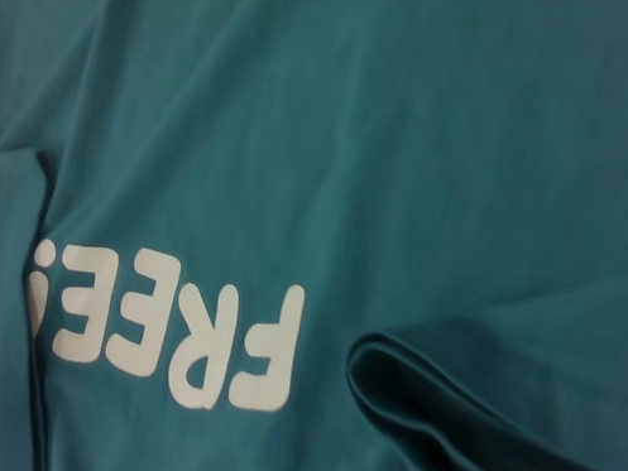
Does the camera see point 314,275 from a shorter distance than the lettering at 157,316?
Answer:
Yes.
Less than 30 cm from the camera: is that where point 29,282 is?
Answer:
No.
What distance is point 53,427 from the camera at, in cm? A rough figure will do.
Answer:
The depth is 35 cm.
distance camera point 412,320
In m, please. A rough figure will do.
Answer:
0.25 m, roughly.
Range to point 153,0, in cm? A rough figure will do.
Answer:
Depth: 38 cm.
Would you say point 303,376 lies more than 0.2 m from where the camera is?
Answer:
Yes.
